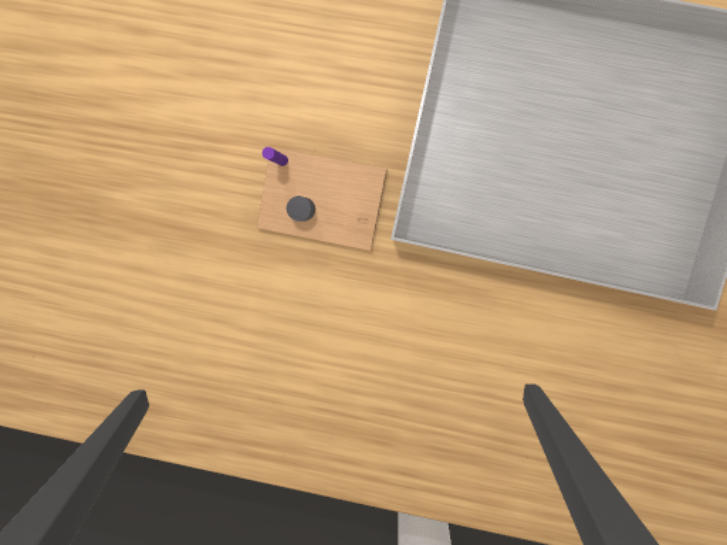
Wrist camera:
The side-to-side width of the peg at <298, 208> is 0.9 inches.
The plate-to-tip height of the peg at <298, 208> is 1.0 inches.
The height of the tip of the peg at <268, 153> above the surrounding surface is 2.0 inches.
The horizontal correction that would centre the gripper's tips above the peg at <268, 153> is 5.6 inches.
